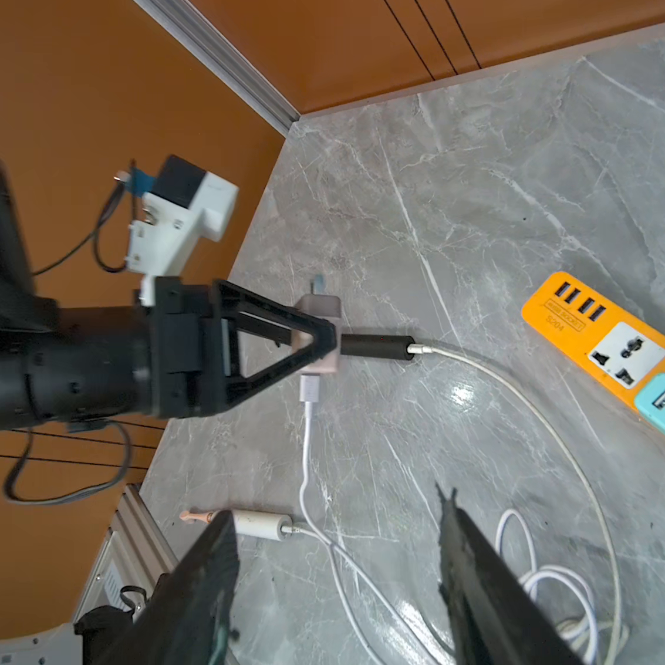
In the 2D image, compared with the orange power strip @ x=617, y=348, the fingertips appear lower.
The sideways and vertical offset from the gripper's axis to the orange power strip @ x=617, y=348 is 20 cm right and 6 cm down.
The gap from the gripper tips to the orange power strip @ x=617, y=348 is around 27 cm.
